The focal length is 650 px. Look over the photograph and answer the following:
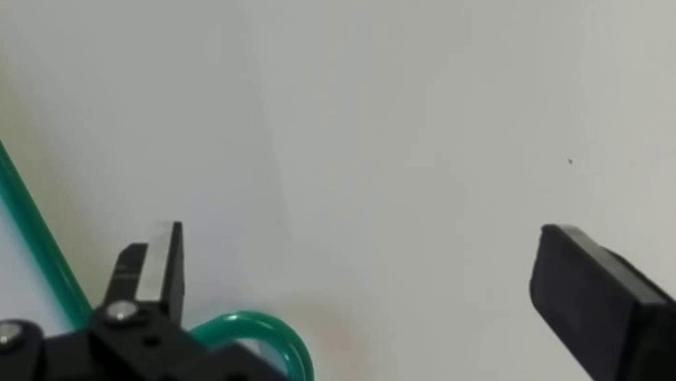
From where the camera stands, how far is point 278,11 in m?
0.214

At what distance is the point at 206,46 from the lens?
0.211m

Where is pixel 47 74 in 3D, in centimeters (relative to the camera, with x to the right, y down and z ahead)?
(-9.7, -3.9, 20.3)

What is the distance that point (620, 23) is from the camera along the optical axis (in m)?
0.236

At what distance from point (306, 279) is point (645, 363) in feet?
0.446

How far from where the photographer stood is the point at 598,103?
0.238 meters

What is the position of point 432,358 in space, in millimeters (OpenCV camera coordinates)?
(32, 59, 240)

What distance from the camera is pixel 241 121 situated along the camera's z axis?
0.711 feet

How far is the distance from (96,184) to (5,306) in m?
0.054

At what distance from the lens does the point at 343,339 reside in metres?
0.233

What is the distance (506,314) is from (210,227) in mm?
109

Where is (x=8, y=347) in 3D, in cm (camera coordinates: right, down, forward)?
(-5.3, 2.6, 9.8)

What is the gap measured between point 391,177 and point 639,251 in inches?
3.60

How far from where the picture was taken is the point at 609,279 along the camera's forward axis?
0.138 metres

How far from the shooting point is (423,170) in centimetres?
23.0

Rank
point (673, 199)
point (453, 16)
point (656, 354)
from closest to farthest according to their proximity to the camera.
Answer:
point (656, 354), point (453, 16), point (673, 199)

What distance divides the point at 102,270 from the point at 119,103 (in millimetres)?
58

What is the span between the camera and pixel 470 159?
0.233 meters

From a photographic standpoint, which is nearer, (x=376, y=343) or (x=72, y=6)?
(x=72, y=6)

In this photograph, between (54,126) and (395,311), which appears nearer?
(54,126)

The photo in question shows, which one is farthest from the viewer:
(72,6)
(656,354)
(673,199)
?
(673,199)

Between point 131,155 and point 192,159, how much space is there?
0.069ft
